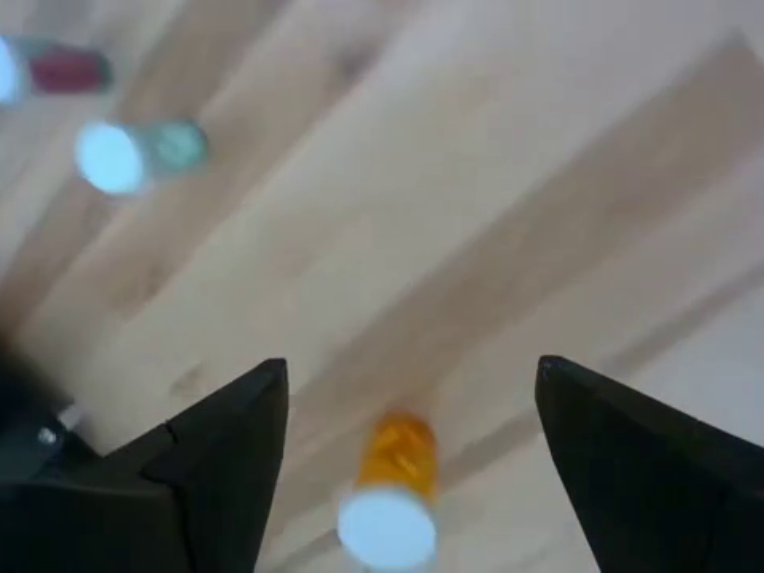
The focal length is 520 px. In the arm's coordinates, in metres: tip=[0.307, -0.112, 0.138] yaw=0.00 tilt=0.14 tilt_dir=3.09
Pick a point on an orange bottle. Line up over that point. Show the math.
Orange bottle: pixel (389, 476)
Where the gripper would land: (429, 230)
Gap right in the picture: about -0.013 m
Gap up in the picture: about -0.105 m
Picture right, in the arm's axes = (cos(yaw), sin(yaw)) = (cos(0.00), sin(0.00)) = (1.000, 0.000)
Picture up, in the arm's axes = (-sin(yaw), cos(yaw)) = (0.000, 1.000)
Move = gap right * picture right + gap up * picture up = -0.013 * (1.000, 0.000) + (-0.105) * (0.000, 1.000) = (-0.013, -0.105) m
Goal = tip + move = (0.307, -0.112) + (-0.013, -0.105) = (0.294, -0.217) m
Length of the move = sqrt((-0.013)^2 + (-0.105)^2) = 0.106 m
Lined up before the move (within 0.02 m)? 0.106 >= 0.02, so no
